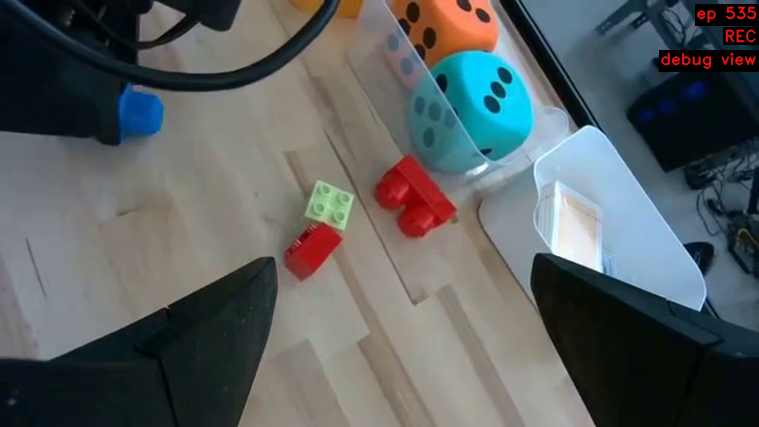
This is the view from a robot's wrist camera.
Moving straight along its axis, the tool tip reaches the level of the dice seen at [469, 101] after twenty-two centimetres.
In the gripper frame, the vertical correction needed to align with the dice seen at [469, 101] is three centimetres up.
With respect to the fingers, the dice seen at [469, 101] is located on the right.
